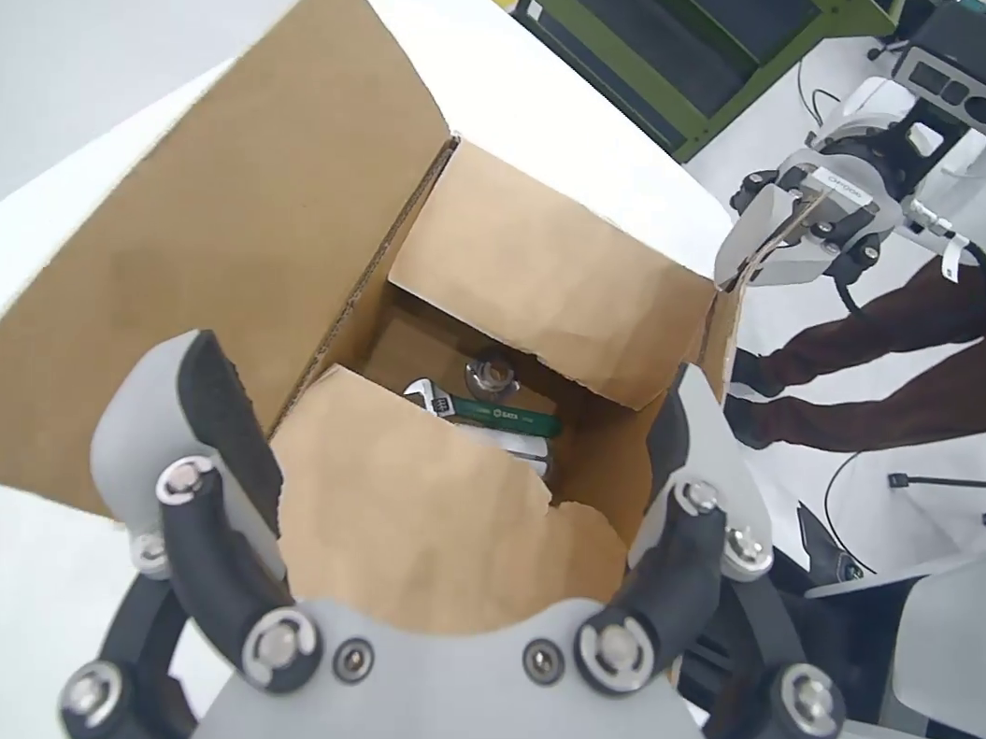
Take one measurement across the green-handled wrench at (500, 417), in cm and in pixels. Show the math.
Real size ≈ 15.0 cm
Edge pixels: (405, 389), (558, 434)
Size in pixels = √((558 − 405)² + (434 − 389)²) = 159 px
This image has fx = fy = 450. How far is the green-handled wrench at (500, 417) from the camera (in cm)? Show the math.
Distance = focal length × real size ÷ size in pixels = 450 × 15.0 ÷ 159 = 42.5 cm
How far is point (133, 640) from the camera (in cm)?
6.9
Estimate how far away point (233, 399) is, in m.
0.102
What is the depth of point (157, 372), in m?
0.089
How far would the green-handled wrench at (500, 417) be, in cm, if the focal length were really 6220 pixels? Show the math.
Distance = focal length × real size ÷ size in pixels = 6220 × 15.0 ÷ 159 = 586.8 cm
